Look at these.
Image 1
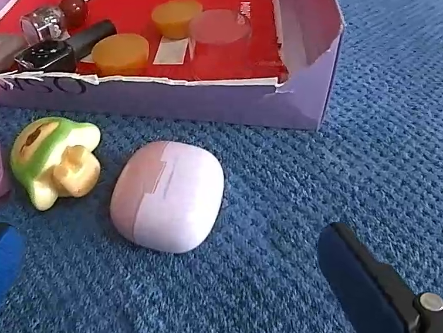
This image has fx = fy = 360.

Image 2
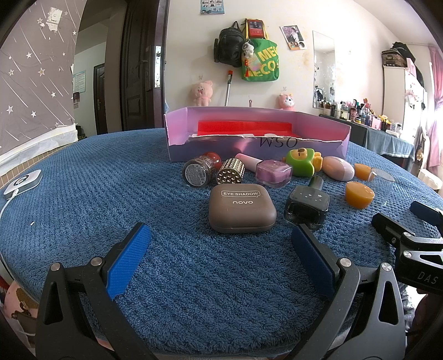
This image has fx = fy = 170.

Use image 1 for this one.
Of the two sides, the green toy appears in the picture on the left.
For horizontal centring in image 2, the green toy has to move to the left.
